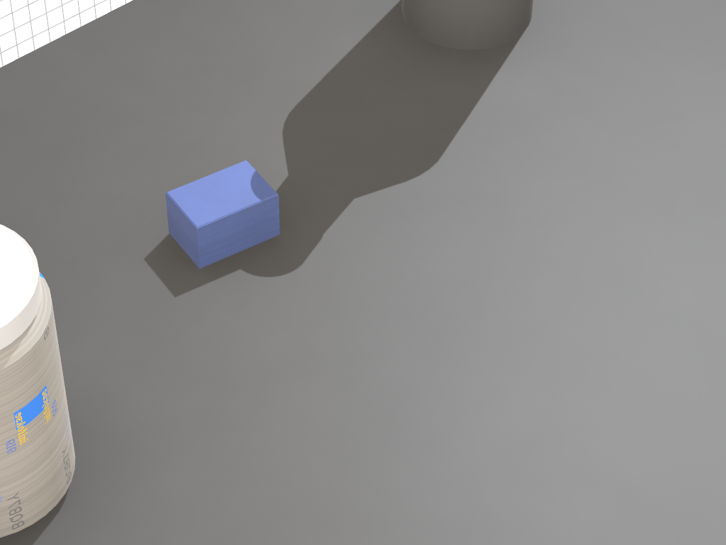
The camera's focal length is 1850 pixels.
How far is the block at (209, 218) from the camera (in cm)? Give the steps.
Actual span ≈ 5.7 cm
Endpoints: (171, 235), (275, 191)
Span in pixels = √((275 − 171)² + (235 − 191)²) = 113 px
Distance from the camera = focal length × actual span ÷ span in pixels = 1850 × 5.7 ÷ 113 = 93.3 cm
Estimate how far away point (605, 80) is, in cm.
103.4
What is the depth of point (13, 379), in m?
0.737
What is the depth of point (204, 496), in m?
0.817
